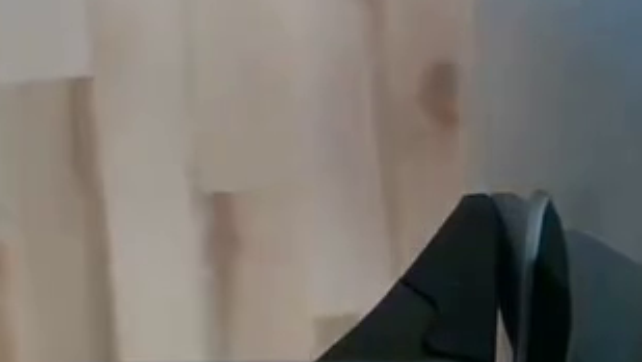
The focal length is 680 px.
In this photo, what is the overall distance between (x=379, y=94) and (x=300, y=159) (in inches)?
1.84

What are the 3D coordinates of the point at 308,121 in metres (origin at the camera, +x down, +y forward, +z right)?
(-0.028, 0.316, -0.005)

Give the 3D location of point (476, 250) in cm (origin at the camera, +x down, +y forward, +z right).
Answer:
(0.9, 8.4, 2.0)

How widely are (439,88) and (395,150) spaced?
3.6cm

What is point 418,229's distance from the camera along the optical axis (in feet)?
1.059

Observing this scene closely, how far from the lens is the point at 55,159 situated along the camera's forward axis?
1.050 ft

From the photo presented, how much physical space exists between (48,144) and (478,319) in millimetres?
286

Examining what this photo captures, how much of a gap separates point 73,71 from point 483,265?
273mm

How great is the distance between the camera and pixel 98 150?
31.9 centimetres

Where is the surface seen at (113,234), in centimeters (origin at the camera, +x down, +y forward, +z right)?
(2.2, 32.5, -9.0)

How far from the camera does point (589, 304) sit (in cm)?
6.9

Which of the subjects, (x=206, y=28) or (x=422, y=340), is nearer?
(x=422, y=340)

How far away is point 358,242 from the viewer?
1.064 ft

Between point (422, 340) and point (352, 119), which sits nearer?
point (422, 340)

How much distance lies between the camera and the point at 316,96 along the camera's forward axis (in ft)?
1.029

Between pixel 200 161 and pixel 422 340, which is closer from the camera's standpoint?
pixel 422 340

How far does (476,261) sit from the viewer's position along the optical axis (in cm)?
8.0

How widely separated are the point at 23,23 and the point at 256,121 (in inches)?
4.21

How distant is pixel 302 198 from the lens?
32.1 centimetres

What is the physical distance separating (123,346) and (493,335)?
293 millimetres

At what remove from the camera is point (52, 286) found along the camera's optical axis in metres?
0.329
